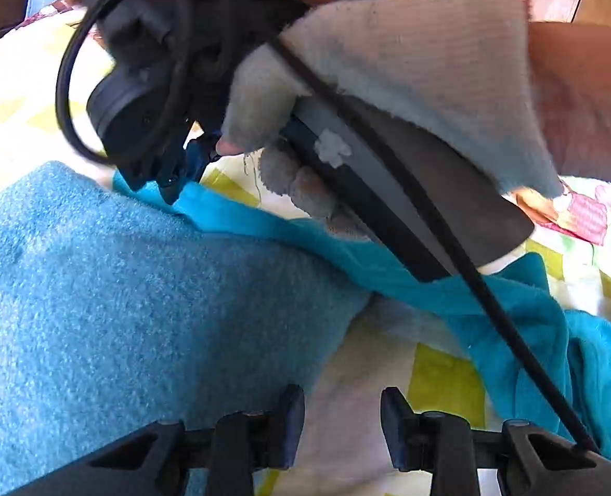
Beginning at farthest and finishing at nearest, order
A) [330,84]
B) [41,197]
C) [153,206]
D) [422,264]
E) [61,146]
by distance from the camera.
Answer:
[61,146] → [153,206] → [41,197] → [422,264] → [330,84]

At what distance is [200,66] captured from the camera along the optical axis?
0.12 metres

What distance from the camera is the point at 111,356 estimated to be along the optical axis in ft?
0.40

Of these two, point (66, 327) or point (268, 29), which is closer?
point (268, 29)

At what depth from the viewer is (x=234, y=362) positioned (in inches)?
5.53

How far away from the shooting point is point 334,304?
0.604 feet

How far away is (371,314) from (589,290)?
284 millimetres

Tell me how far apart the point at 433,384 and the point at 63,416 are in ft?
0.67

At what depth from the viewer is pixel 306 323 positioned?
0.551 ft

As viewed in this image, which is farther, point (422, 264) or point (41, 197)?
point (41, 197)

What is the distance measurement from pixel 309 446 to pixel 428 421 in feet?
0.37

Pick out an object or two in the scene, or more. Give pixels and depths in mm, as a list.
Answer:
- fluffy blue cloth [103, 298]: 142 mm

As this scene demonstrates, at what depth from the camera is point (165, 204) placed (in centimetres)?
22.3

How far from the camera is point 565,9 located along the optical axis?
4.525ft

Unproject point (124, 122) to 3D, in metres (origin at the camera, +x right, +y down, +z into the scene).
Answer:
(-0.068, -0.049, 0.130)

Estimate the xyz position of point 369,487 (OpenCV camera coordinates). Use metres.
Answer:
(0.031, 0.119, 0.166)

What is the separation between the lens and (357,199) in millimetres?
115

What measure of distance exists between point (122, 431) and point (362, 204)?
0.344 ft
